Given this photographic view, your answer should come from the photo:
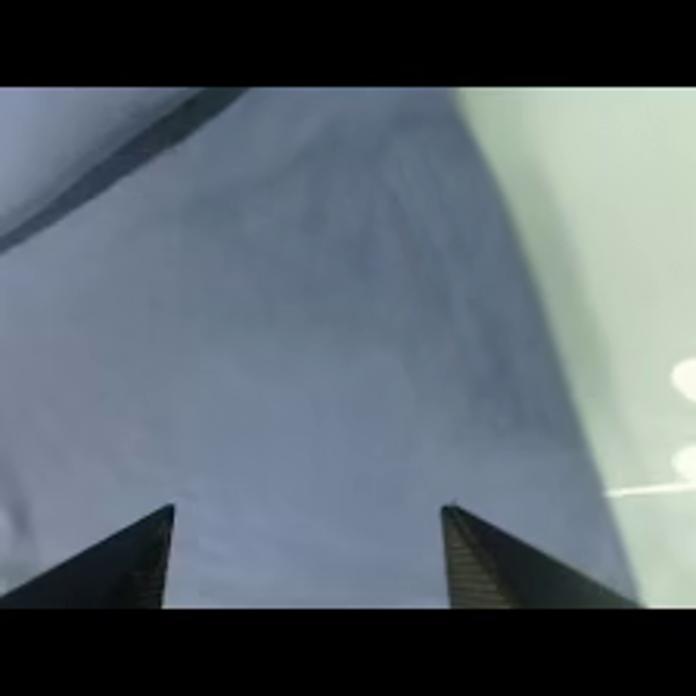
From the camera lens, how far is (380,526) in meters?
0.241

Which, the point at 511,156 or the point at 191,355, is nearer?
the point at 511,156

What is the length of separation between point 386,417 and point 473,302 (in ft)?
0.162

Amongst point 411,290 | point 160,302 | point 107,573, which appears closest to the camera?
point 107,573

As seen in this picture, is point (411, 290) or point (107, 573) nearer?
point (107, 573)

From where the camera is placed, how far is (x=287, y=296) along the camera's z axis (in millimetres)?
228

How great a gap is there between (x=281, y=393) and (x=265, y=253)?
4.9cm

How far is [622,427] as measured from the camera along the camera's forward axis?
0.587ft

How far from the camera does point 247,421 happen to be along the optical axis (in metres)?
0.261

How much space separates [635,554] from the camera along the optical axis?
0.191m

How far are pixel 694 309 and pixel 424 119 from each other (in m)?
0.078

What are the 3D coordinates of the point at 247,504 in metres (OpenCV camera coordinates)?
(-0.022, 0.046, 0.279)

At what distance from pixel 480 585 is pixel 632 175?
0.099 metres

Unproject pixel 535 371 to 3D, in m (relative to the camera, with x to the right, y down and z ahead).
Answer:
(0.061, -0.004, 0.187)

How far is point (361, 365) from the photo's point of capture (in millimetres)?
220

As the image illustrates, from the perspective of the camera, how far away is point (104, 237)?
0.883 ft

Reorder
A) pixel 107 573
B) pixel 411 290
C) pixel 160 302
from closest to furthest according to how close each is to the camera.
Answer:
pixel 107 573, pixel 411 290, pixel 160 302

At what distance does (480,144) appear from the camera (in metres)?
0.174

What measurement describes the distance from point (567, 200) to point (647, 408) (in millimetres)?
54

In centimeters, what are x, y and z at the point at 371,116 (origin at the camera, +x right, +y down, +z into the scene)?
(1.8, -7.1, 18.7)

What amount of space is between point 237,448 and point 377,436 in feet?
0.214

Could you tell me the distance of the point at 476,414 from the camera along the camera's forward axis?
203 millimetres
